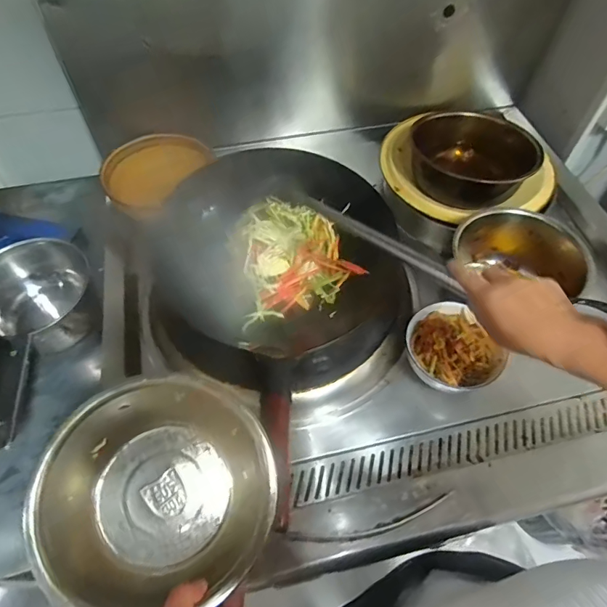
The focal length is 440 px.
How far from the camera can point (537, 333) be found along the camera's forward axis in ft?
1.256

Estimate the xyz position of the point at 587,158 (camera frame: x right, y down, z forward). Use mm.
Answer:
(565, -289, 869)

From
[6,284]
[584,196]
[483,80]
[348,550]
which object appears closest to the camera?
[348,550]

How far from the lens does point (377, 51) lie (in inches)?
38.01

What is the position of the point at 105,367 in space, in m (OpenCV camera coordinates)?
(-0.286, 0.093, 0.630)

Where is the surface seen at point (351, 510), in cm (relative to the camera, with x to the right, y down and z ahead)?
(5.8, 24.7, 51.9)

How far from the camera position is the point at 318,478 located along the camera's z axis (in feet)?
1.895

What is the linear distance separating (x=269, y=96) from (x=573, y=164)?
69.4cm

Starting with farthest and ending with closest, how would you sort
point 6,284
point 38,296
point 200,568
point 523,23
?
point 523,23
point 38,296
point 6,284
point 200,568

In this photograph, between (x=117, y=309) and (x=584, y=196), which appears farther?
(x=584, y=196)

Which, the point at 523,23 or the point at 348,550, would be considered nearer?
the point at 348,550

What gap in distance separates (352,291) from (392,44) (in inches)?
24.23

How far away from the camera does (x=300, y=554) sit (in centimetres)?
49.0

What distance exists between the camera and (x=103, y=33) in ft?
3.139

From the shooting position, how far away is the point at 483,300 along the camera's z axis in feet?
1.361

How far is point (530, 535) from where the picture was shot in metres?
1.158

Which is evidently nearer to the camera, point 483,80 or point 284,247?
point 284,247

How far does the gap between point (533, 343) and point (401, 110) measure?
83.7 centimetres

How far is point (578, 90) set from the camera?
832 mm

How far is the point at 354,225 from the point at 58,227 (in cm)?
53.8

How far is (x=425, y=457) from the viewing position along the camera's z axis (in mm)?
590

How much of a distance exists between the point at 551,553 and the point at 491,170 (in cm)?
100.2

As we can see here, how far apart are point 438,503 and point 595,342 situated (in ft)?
0.909
